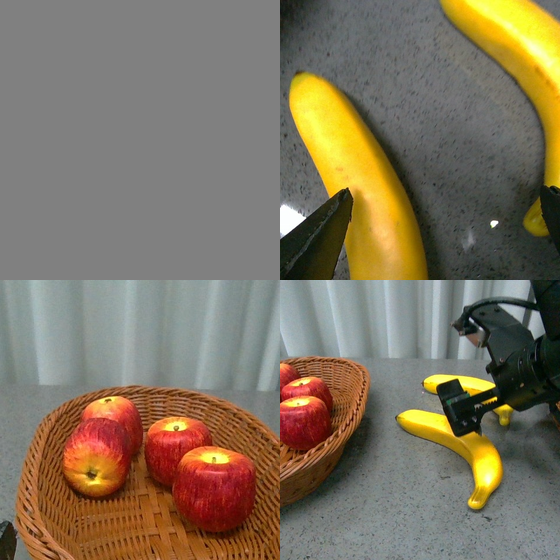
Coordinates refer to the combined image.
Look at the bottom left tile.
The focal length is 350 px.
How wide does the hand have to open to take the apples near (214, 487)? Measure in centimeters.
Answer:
around 6.7 cm
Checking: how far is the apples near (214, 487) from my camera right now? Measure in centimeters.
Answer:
around 27.1 cm
